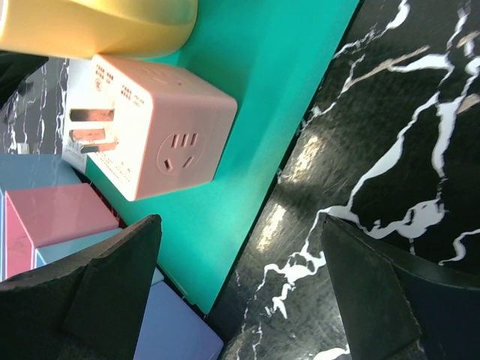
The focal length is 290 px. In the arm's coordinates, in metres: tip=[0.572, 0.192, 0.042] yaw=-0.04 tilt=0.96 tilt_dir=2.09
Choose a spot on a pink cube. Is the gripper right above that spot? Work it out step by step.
Pink cube: at (43, 217)
Going straight down, the gripper lands at: (271, 211)
Error right in the picture ≈ -0.189 m
Error up in the picture ≈ -0.018 m
Picture right, in the arm's axes = (cos(yaw), sin(yaw)) = (cos(-0.04), sin(-0.04)) = (0.999, -0.040)
Picture up, in the arm's axes = (-sin(yaw), cos(yaw)) = (0.040, 0.999)
Move = error right × picture right + error up × picture up = -0.189 × (0.999, -0.040) + (-0.018) × (0.040, 0.999) = (-0.190, -0.010) m
Goal = tip + move = (0.572, 0.192) + (-0.190, -0.010) = (0.382, 0.182) m
Length of the move = √((-0.190)² + (-0.010)²) = 0.190 m
Lined up (within 0.02 m)? 0.190 ≥ 0.02, so no
